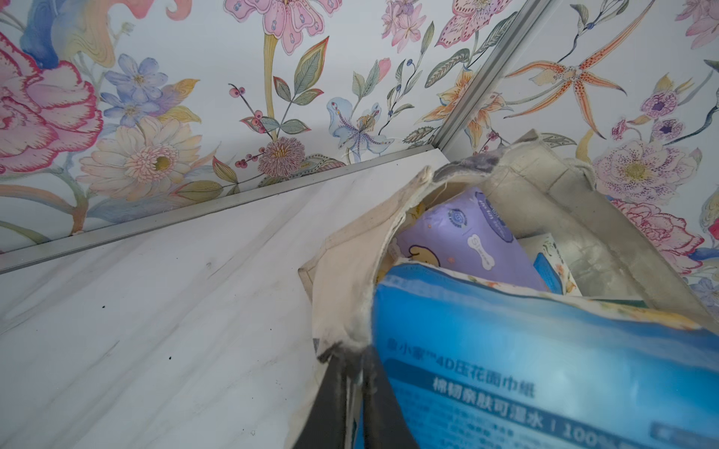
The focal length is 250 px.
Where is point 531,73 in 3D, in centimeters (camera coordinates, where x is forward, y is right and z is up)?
(52.4, 36.5, 28.3)

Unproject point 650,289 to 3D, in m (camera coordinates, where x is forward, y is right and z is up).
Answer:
(0.236, 0.275, -0.062)

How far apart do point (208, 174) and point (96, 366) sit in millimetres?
247

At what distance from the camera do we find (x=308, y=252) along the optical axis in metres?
0.412

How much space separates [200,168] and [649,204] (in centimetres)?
75.1

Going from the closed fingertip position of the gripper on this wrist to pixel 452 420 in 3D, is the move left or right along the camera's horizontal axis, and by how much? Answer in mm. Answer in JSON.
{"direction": "right", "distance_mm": 32}

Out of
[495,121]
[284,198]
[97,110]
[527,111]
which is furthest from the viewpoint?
[495,121]

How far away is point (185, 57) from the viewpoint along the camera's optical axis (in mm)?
265

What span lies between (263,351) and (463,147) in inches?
25.43

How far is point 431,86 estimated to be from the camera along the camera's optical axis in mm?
537

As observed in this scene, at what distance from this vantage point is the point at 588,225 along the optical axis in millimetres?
249

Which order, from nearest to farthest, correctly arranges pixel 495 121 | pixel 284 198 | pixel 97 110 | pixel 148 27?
pixel 148 27 → pixel 97 110 → pixel 284 198 → pixel 495 121

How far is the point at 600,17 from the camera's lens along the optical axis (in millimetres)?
427

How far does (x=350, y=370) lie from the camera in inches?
3.29

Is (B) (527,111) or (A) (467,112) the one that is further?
(A) (467,112)

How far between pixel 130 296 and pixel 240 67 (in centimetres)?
29.3

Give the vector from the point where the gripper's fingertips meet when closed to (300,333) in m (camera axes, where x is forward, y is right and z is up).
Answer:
(0.252, -0.077, -0.097)

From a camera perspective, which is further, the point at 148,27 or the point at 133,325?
the point at 133,325

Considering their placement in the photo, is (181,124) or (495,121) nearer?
(181,124)

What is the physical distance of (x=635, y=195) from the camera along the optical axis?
454 millimetres

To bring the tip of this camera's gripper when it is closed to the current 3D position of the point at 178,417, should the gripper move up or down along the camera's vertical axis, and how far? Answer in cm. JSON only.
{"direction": "down", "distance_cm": 14.7}

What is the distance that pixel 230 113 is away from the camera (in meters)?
0.339

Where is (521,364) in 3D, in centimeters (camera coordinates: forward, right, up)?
(8.5, 5.6, -4.6)

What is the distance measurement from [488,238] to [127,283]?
0.404 m

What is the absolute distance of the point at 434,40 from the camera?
0.441 metres

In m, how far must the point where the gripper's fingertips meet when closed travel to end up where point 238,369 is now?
0.280

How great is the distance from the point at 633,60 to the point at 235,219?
69.2 cm
